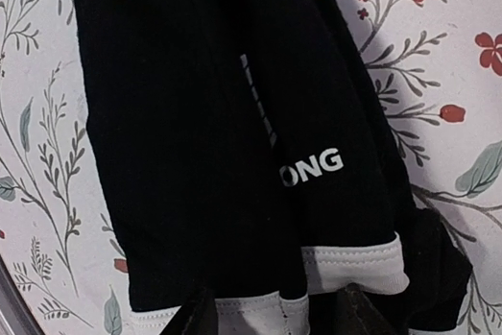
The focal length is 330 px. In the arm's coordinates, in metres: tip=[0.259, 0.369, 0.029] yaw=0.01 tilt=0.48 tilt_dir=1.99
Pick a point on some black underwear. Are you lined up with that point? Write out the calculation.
Black underwear: at (203, 97)
Where the gripper would land: (275, 300)
Offset right in the image ≈ -0.016 m
Offset up in the image ≈ 0.062 m
Image right, in the arm's axes = (cos(yaw), sin(yaw)) = (cos(0.01), sin(0.01)) = (1.000, 0.010)
Image up, in the arm's axes = (-sin(yaw), cos(yaw)) = (-0.010, 1.000)
Move = offset right × image right + offset up × image up = -0.016 × (1.000, 0.010) + 0.062 × (-0.010, 1.000) = (-0.017, 0.062) m
New position = tip + move = (0.259, 0.369) + (-0.017, 0.062) = (0.242, 0.431) m
Length of the move = √((-0.017)² + 0.062²) = 0.064 m
Lined up (within 0.02 m)? 0.064 ≥ 0.02, so no
